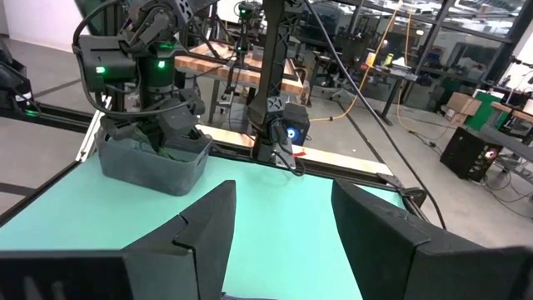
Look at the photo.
What is the Euclidean distance from the gripper fingertips to the dark grey plastic bin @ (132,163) (cm)? Number only.
43.5

